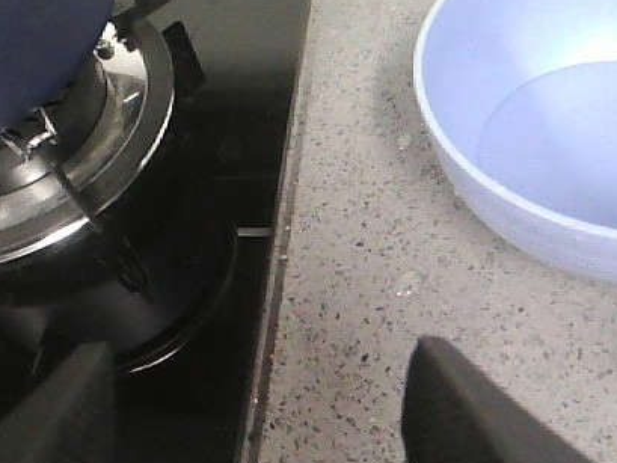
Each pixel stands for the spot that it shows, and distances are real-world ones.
As the crow flies, point (121, 462) to point (557, 128) is 22.0 centimeters.
As the crow flies, point (252, 418) to point (510, 263) is 11.7 centimeters.
As the crow flies, point (507, 162) to point (95, 248) is 18.2 centimeters.
As far as I can tell, point (95, 248) is 32.6 centimeters from the camera.
From where the picture was taken, point (557, 128) is about 31.8 centimeters away.
Given point (507, 162) and point (121, 462), the farther one from the lens is point (507, 162).
